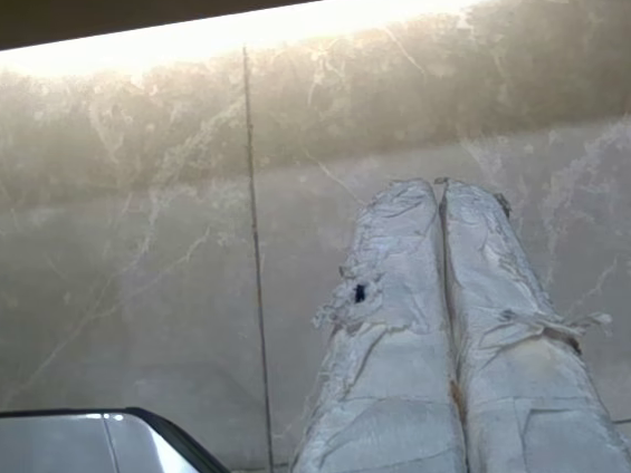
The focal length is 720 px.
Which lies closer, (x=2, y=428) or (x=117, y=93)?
(x=2, y=428)

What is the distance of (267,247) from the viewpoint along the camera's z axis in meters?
0.768

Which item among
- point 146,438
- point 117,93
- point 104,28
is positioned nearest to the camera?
point 146,438

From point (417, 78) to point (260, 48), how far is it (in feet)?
0.627

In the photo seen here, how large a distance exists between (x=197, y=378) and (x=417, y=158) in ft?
1.080

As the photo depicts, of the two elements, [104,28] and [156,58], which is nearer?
[104,28]

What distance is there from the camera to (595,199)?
739mm

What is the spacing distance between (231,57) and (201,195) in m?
0.178

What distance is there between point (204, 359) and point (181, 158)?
0.233 meters

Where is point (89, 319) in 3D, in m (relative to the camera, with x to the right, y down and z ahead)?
(-0.234, 0.090, 0.779)

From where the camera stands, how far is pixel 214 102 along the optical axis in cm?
84.3

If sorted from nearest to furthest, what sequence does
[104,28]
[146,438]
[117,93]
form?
[146,438] → [104,28] → [117,93]

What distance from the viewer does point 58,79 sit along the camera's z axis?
890mm

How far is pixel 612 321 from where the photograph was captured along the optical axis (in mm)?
687

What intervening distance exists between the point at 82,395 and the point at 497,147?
1.681 ft

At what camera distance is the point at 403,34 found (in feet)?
2.731

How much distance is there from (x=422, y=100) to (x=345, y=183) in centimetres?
13.2

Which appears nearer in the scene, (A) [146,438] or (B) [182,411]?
(A) [146,438]

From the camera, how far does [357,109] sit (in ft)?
2.652

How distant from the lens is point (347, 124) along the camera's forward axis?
2.641ft

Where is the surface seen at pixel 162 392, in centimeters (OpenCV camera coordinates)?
(-15.0, 15.9, 73.6)

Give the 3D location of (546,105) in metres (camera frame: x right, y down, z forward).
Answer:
(0.264, -0.147, 0.783)

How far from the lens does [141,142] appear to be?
2.762 ft
